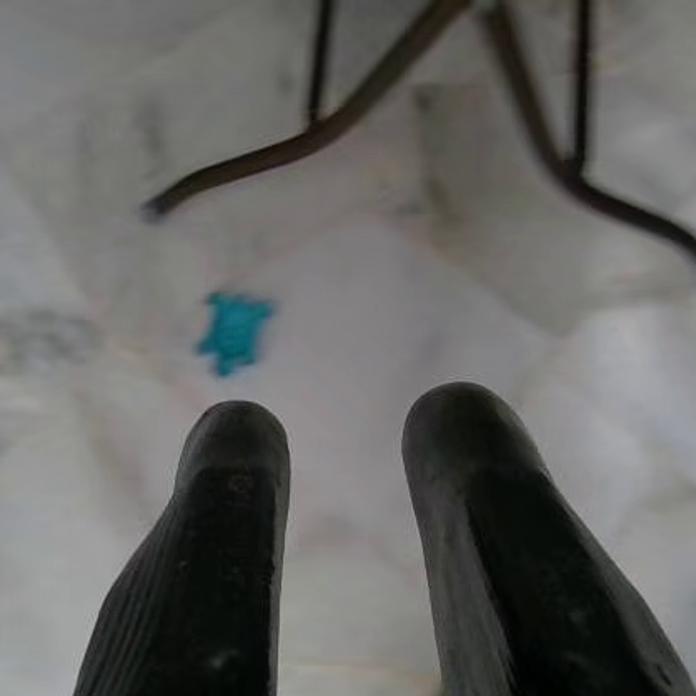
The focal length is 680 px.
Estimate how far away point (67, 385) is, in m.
0.730
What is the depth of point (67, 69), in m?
0.839
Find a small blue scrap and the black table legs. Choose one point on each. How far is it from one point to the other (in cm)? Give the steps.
Small blue scrap: pixel (237, 330), depth ≈ 70.5 cm
Black table legs: pixel (380, 80), depth ≈ 51.4 cm
Offset in the image plane ≈ 21.4 cm
Depth offset = 70.5 - 51.4 = 19.1 cm
Straight-line distance = sqrt(offset in the image plane^2 + depth offset^2) = sqrt(21.4^2 + 19.1^2) = 28.7 cm
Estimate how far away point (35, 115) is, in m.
0.829
